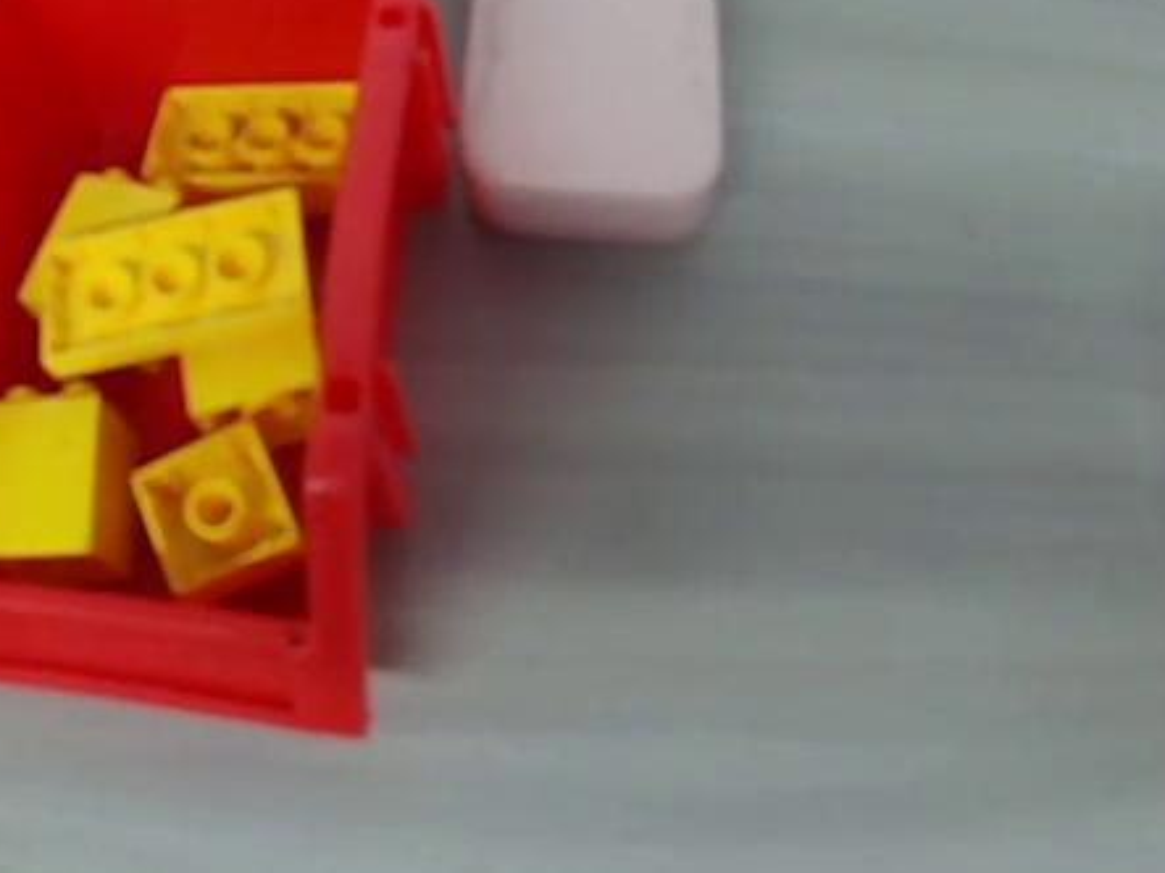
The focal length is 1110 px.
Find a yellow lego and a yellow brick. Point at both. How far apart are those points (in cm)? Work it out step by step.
Yellow lego: pixel (216, 516), depth ≈ 25.6 cm
Yellow brick: pixel (138, 295), depth ≈ 24.4 cm
Gap across the image ≈ 5.4 cm
Depth gap = 25.6 - 24.4 = 1.2 cm
Distance = sqrt(gap across the image^2 + depth gap^2) = sqrt(5.4^2 + 1.2^2) = 5.5 cm
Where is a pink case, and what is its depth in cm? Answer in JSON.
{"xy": [590, 56], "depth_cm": 27.2}
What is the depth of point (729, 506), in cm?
26.4
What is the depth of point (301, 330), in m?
0.25
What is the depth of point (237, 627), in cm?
22.0
